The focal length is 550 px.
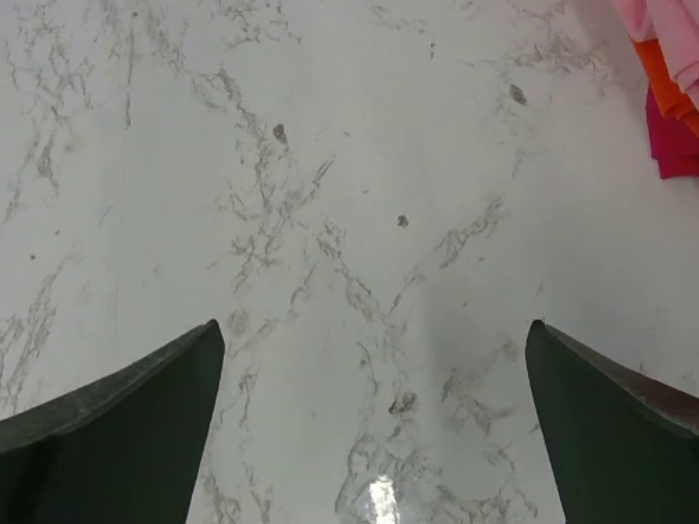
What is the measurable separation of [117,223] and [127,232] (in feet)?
0.04

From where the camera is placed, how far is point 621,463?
0.09 meters

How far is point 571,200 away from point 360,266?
98mm

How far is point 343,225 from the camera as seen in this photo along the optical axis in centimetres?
26.7

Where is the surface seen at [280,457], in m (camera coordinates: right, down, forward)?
(-0.031, 0.087, 0.243)

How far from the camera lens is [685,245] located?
0.659 ft

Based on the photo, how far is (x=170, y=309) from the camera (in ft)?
0.97

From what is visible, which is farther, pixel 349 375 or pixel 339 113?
pixel 339 113

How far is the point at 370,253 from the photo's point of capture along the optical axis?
0.841ft

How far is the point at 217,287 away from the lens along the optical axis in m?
0.29

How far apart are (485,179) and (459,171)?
0.53 inches

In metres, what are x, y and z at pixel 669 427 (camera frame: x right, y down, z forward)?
(0.047, 0.024, 0.077)

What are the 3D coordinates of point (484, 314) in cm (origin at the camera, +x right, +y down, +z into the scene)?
(5.7, 2.2, 22.5)

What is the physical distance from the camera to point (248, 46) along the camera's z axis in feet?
1.10

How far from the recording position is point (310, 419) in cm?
24.3

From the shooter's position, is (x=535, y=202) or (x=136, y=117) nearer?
(x=535, y=202)

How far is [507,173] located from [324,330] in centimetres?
11.0

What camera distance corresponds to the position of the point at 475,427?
21.3 cm

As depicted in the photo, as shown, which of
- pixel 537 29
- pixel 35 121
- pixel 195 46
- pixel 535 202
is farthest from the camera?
pixel 35 121

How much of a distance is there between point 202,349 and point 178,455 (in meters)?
0.03

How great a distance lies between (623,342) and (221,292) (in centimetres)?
19.1

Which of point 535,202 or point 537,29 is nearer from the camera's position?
point 535,202

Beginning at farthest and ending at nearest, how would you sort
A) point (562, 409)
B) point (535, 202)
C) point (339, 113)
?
point (339, 113) → point (535, 202) → point (562, 409)
